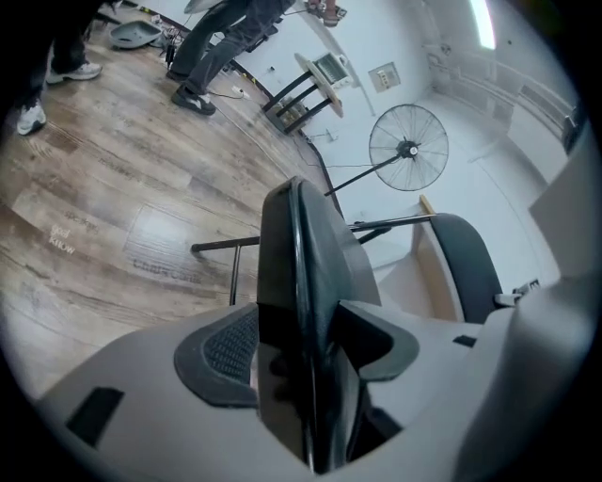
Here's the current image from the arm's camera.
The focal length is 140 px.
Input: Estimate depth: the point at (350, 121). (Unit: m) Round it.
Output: 2.3 metres
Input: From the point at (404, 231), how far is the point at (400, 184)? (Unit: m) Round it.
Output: 0.6 metres
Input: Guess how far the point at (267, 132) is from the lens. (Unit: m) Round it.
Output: 1.2 metres
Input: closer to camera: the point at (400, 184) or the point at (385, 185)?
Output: the point at (400, 184)
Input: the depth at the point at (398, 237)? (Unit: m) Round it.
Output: 1.4 metres
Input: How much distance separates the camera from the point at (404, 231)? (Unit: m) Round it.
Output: 1.4 metres
